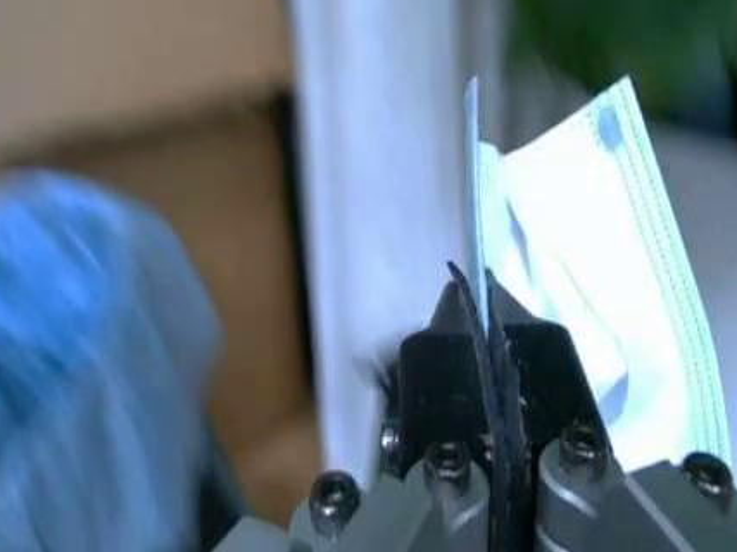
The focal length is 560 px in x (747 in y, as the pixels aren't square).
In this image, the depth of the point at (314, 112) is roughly 61 cm.
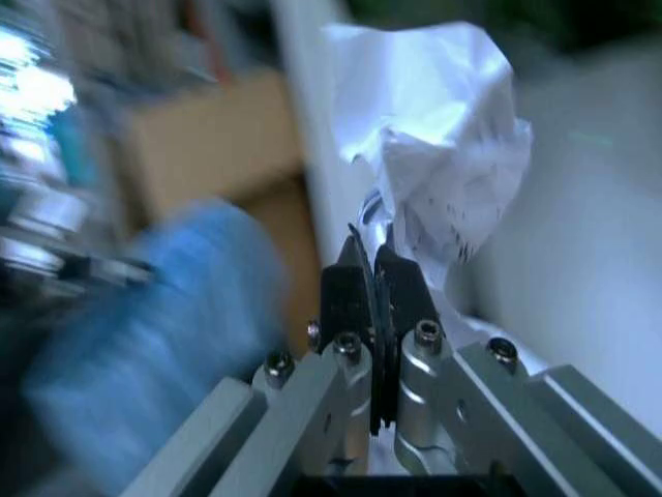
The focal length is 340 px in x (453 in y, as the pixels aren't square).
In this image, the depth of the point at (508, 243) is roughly 42 cm.
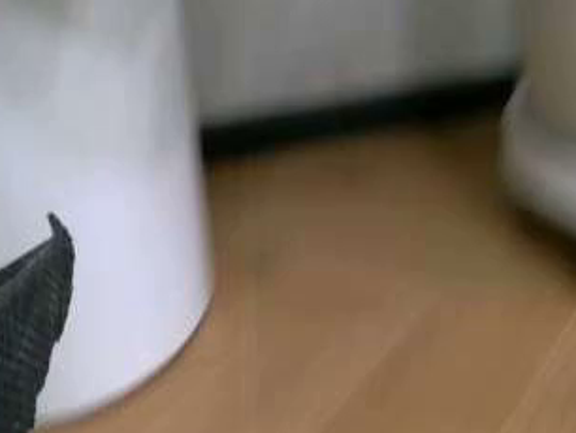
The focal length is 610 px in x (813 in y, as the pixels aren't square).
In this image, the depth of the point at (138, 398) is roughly 60 cm.
